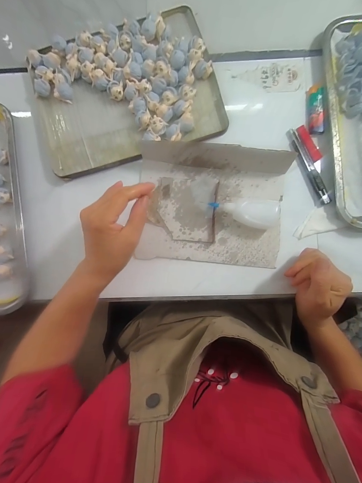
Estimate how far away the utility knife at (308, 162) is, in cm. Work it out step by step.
Edges: (290, 129), (327, 204)
True size across the line of sight ~ 13.5 cm
Size in pixels = sqrt((327 - 290)**2 + (204 - 129)**2) = 84 px
Focal length ~ 220 px
Distance = focal length * true size / size in pixels = 220 * 13.5 / 84 = 35.4 cm
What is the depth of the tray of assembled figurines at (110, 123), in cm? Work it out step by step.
Edges: (39, 123), (214, 71)
True size across the line of sight ~ 30.5 cm
Size in pixels = sqrt((214 - 39)**2 + (123 - 71)**2) = 183 px
Distance = focal length * true size / size in pixels = 220 * 30.5 / 183 = 36.7 cm
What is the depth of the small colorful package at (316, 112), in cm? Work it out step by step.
Edges: (315, 84), (315, 134)
True size across the line of sight ~ 8.3 cm
Size in pixels = 134 - 84 = 50 px
Distance = focal length * true size / size in pixels = 220 * 8.3 / 50 = 36.5 cm
